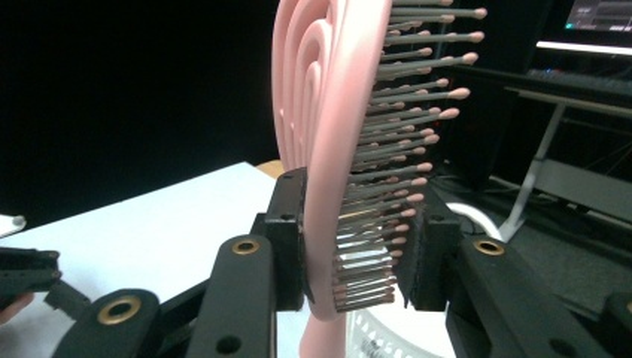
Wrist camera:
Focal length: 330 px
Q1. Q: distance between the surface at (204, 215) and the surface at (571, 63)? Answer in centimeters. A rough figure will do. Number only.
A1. 149

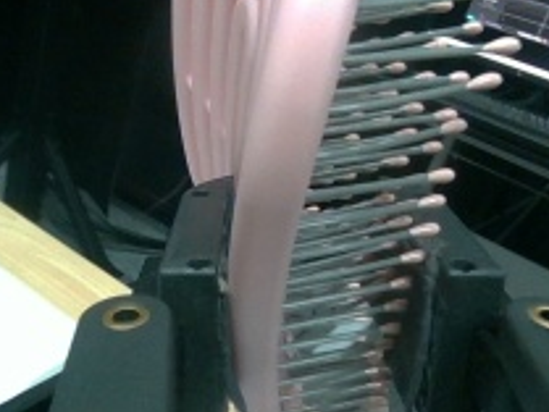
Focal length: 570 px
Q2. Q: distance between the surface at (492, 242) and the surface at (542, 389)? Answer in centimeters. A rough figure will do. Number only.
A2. 173

